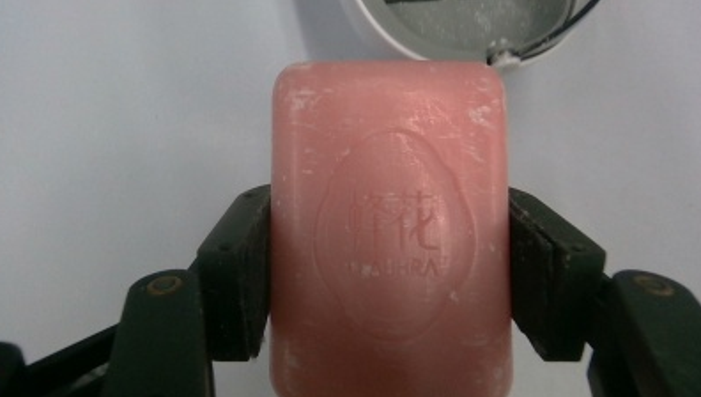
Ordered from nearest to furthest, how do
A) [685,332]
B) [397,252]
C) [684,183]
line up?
[685,332] < [397,252] < [684,183]

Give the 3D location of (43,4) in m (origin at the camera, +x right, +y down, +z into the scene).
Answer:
(-0.133, -0.084, 0.165)

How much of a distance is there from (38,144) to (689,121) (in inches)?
10.79

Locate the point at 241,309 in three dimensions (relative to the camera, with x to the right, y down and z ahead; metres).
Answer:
(-0.019, 0.020, 0.069)

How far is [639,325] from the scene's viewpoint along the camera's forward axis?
5.7 centimetres

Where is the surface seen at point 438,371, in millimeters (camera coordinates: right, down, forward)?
(18, 35, 79)

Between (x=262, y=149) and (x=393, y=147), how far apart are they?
95 millimetres

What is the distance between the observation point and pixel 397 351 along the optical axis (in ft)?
0.258

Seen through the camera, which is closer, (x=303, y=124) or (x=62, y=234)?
(x=303, y=124)

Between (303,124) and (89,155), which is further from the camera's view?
(89,155)

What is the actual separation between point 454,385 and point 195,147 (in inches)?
5.25

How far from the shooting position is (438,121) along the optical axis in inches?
3.11

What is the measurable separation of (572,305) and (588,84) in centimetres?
12.8

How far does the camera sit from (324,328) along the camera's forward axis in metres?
0.080

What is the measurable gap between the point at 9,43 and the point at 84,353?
17.1 cm

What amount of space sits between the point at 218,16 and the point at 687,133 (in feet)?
0.669

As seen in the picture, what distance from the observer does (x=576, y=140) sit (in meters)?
0.159

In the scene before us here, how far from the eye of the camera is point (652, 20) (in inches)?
6.34

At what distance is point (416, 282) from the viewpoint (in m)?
0.078

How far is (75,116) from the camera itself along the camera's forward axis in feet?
0.533

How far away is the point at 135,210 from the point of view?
0.160 meters

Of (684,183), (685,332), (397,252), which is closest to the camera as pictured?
(685,332)

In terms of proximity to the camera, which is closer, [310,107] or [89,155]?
[310,107]
